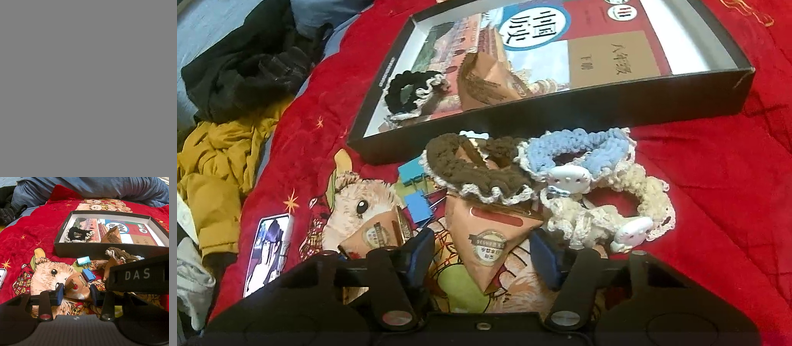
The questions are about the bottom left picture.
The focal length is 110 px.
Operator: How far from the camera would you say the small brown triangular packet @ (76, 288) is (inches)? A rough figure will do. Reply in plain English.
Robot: The depth at the small brown triangular packet @ (76, 288) is 5 inches.
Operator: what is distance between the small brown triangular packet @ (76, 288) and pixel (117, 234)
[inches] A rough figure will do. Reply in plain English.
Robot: A string stretched from the small brown triangular packet @ (76, 288) to pixel (117, 234) would measure 6 inches.
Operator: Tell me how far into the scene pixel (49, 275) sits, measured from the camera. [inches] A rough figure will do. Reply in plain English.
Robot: The depth at pixel (49, 275) is 8 inches.
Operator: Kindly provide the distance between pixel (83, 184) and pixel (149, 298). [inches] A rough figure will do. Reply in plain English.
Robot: The estimated distance from pixel (149, 298) to pixel (83, 184) is 26 inches.
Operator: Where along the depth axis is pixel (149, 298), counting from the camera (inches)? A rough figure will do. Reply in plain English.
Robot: From the viewpoint of this photo, pixel (149, 298) is 6 inches away.
